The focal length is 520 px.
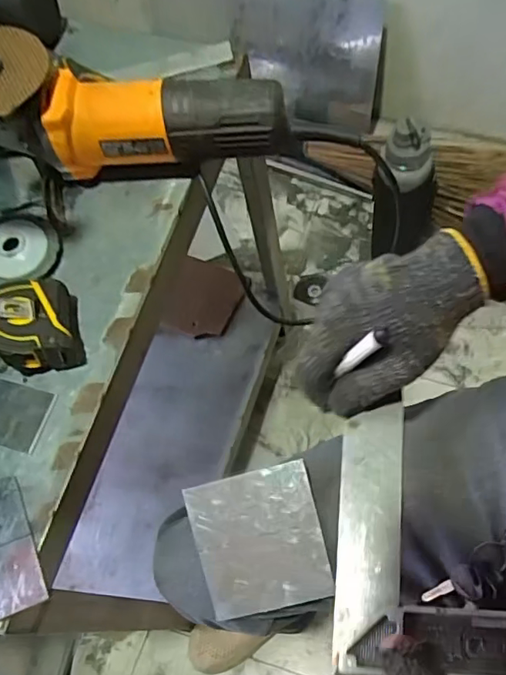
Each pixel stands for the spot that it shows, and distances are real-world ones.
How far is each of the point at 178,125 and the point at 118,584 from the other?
0.589m

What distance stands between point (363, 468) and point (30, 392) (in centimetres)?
29.7

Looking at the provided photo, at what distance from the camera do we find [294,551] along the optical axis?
0.379 meters

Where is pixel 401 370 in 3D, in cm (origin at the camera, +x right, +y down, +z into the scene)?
(10.1, 2.6, 34.8)

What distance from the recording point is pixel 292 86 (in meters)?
1.566

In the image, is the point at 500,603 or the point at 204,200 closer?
the point at 500,603

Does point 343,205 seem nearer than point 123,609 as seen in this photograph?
No

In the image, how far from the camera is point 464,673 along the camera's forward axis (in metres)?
0.269

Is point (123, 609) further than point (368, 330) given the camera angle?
Yes

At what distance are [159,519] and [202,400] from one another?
0.681 ft

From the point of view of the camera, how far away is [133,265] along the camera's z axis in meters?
0.538

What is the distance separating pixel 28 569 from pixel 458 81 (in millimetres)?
1219

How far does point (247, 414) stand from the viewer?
34.26 inches

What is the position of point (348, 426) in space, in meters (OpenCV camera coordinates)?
(0.071, 0.068, 0.376)

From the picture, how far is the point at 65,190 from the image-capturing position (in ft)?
1.934

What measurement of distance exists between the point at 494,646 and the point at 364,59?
153.7 cm

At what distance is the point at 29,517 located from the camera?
42.5 centimetres

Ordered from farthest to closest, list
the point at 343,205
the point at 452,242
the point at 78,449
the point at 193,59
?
the point at 343,205 > the point at 193,59 > the point at 78,449 > the point at 452,242

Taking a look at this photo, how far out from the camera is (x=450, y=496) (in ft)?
1.230

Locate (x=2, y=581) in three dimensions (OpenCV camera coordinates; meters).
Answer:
(-0.194, 0.193, 0.395)

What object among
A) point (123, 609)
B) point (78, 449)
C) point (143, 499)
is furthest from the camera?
point (143, 499)

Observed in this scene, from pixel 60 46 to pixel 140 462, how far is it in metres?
0.518

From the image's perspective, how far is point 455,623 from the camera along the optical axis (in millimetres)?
287
